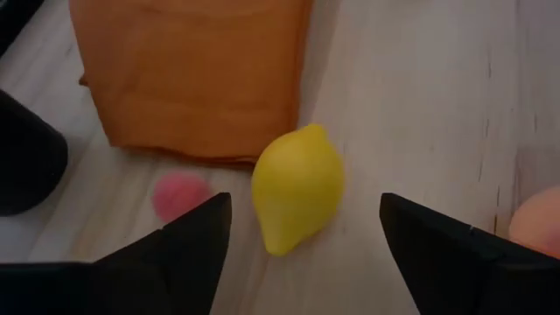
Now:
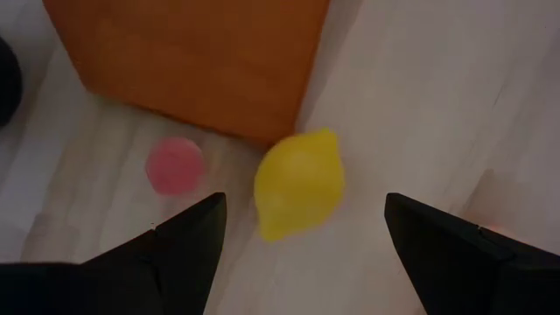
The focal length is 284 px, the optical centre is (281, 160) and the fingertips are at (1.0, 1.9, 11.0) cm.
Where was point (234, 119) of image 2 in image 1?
[233, 144]
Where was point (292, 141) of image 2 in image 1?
[283, 138]
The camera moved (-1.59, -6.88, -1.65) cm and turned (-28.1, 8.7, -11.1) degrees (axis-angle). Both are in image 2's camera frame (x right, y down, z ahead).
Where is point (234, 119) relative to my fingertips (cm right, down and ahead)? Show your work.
In image 1: (233, 144)
Lens distortion: small
With the camera's turn undone = (233, 144) rotated by (28.1, -8.7, 11.1) degrees = (194, -33)
Shift in y = -33 - 119 = -152 px
Pixels from centre = -33 - 160 = -193 px
Depth = (focal length * move down - pixels from centre * move ahead) / shift = (284 * (-6.88) - (-193) * (-1.65)) / (-152) = (-1953.92 - 318.45) / (-152) = -2272.37 / (-152) = 14.9 cm
Right of the camera = (x - centre x) * depth / focal length = (234 - 281) * 14.9 / 284 = -2.5 cm
Down from the camera = (y - centre y) * depth / focal length = (119 - 160) * 14.9 / 284 = -2.2 cm
Offset = (right, down, depth) - fingertips = (-2.5, -2.2, 14.9) - (1.0, 1.9, 11.0) = (-3.5, -4.1, 3.9) cm
Would closing now pinch that exact spot? no
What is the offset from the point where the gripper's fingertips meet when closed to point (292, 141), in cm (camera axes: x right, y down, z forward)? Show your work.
In image 1: (283, 138)
Lens distortion: small
With the camera's turn undone = (283, 138) rotated by (28.1, -8.7, 11.1) degrees = (256, -25)
Shift in y = -25 - 141 = -166 px
Pixels from centre = -25 - 160 = -185 px
Depth = (focal length * move down - pixels from centre * move ahead) / shift = (284 * (-6.88) - (-185) * (-1.65)) / (-166) = (-1953.92 - 305.25) / (-166) = -2259.17 / (-166) = 13.6 cm
Right of the camera = (x - centre x) * depth / focal length = (292 - 281) * 13.6 / 284 = 0.5 cm
Down from the camera = (y - centre y) * depth / focal length = (141 - 160) * 13.6 / 284 = -0.9 cm
Offset = (right, down, depth) - fingertips = (0.5, -0.9, 13.6) - (1.0, 1.9, 11.0) = (-0.5, -2.8, 2.6) cm
Would closing now pinch that exact spot? no
